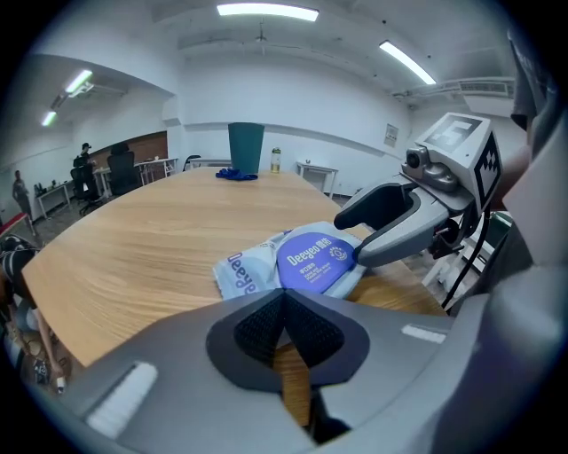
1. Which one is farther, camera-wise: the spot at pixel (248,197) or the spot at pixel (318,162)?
spot at pixel (318,162)
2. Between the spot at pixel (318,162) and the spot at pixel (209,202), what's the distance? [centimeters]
302.3
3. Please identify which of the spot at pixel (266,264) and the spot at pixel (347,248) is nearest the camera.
spot at pixel (266,264)
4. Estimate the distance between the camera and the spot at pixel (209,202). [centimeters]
31.8
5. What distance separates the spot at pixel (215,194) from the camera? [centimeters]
37.7
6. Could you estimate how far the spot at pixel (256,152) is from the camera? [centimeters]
72.5
